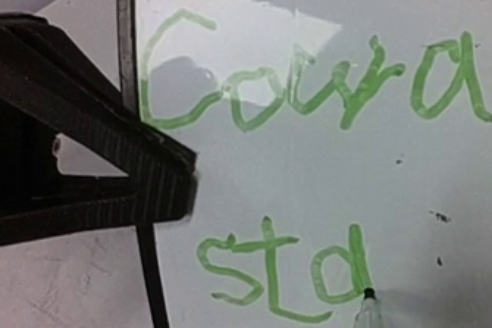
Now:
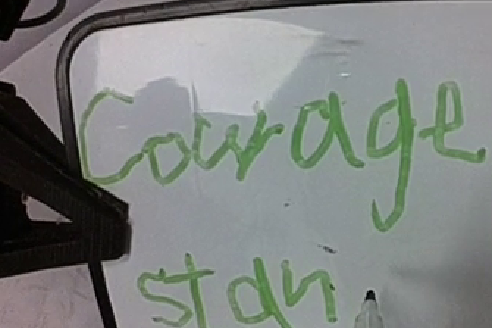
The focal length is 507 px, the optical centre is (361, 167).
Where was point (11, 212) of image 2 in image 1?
[39, 165]
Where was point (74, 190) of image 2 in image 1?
[129, 133]
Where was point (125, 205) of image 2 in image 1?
[193, 154]
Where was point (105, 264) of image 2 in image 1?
[157, 226]
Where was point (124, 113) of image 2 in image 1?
[203, 42]
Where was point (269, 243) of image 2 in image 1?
[371, 207]
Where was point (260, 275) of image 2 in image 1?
[355, 246]
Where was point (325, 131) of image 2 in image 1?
[453, 77]
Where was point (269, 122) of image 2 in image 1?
[388, 61]
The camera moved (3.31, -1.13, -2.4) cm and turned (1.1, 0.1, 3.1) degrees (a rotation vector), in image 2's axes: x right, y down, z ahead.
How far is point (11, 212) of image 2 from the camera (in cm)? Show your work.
Same point in image 1: (39, 165)
Lens distortion: too large to triangulate
Depth ≈ 16.4 cm
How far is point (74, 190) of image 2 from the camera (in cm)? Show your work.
Same point in image 1: (129, 133)
Lens distortion: too large to triangulate
Depth ≈ 15.3 cm
